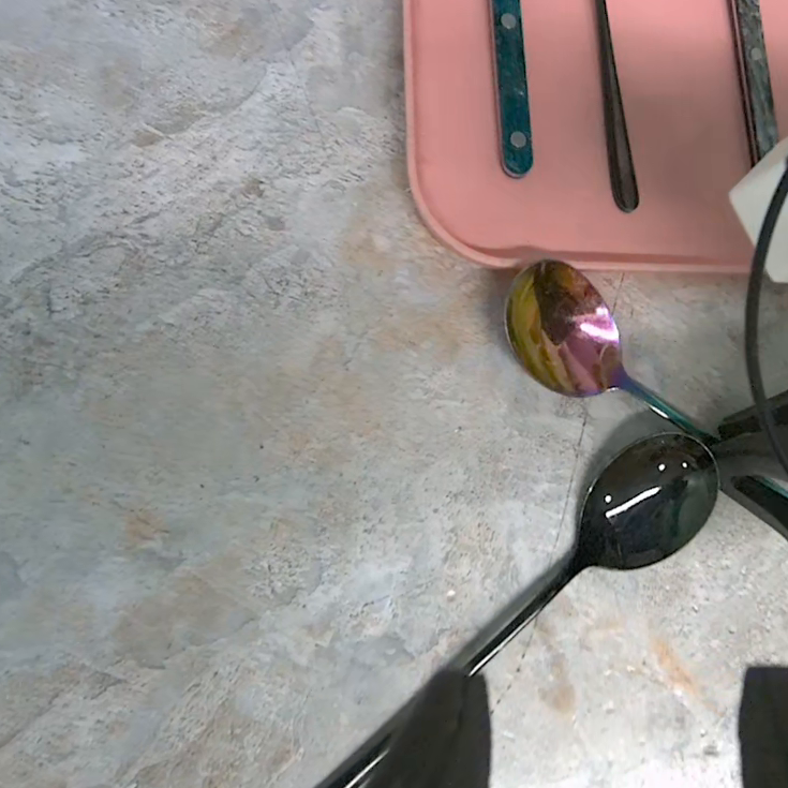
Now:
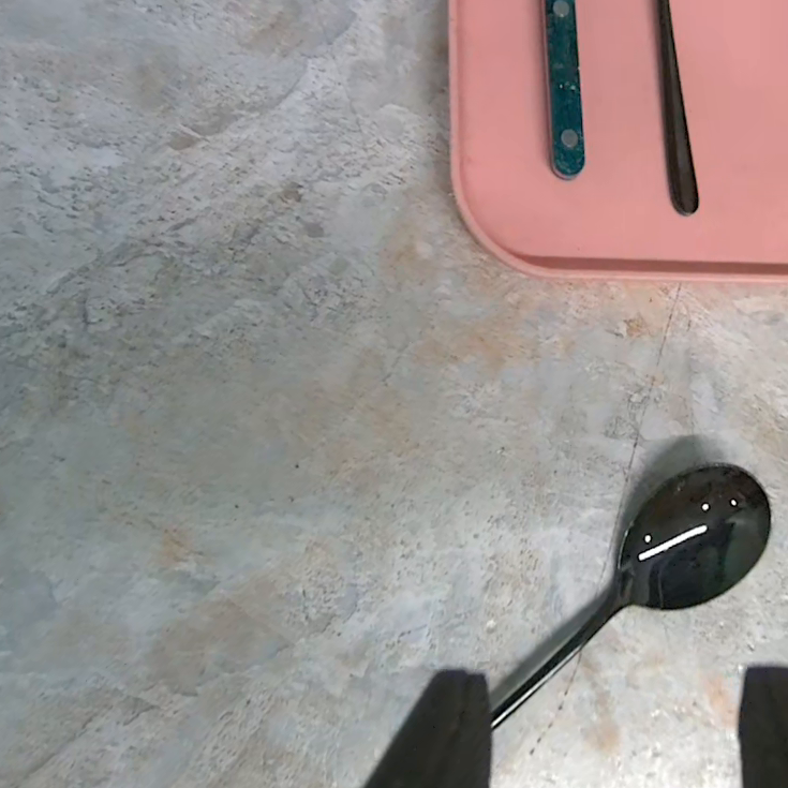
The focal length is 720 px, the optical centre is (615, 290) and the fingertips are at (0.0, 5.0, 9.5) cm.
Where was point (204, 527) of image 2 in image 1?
[170, 506]
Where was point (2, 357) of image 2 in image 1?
out of view
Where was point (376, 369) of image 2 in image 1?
[337, 354]
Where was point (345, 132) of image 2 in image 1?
[305, 132]
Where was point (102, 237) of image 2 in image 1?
[66, 229]
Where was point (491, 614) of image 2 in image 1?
[451, 584]
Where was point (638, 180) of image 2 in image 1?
[583, 179]
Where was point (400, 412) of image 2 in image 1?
[360, 394]
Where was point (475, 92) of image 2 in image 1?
[429, 95]
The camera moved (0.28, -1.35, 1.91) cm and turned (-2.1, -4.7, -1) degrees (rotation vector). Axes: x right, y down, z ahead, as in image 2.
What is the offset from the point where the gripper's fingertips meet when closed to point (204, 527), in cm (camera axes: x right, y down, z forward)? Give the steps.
Same point in image 1: (170, 506)
Lens distortion: small
With the camera's turn undone = (170, 506) rotated by (2.1, 4.7, 1) degrees = (248, 462)
Parallax in y = 462 − 527 = -65 px
Pixels from centre = 462 − 290 = 172 px
Depth = (focal length × move down − pixels from centre × move ahead) ÷ parallax = (720 × (-1.35) − 172 × 1.91) ÷ (-65) = (-972 − 328.52) ÷ (-65) = -1300.52 ÷ (-65) = 20.0 cm
Right of the camera ≈ -11.4 cm
Down from the camera ≈ 6.2 cm
From the fingertips = (right, down, depth) − fingertips = (-11.4, 6.2, 20.0) − (0.0, 5.0, 9.5) = (-11.4, 1.2, 10.5) cm
Between the fingers? no
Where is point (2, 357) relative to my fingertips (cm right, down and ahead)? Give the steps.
Same point in image 1: out of view, so can't triangulate
Estimated depth ≈ 19.8 cm
Right of the camera = (x − centre x) × depth ÷ focal length = (2 − 615) × 19.8 ÷ 720 = -16.9 cm
Down from the camera = (y − centre y) × depth ÷ focal length = (357 − 290) × 19.8 ÷ 720 = 1.8 cm
From the fingertips = (right, down, depth) − fingertips = (-16.9, 1.8, 19.8) − (0.0, 5.0, 9.5) = (-16.9, -3.2, 10.3) cm
Between the fingers? no
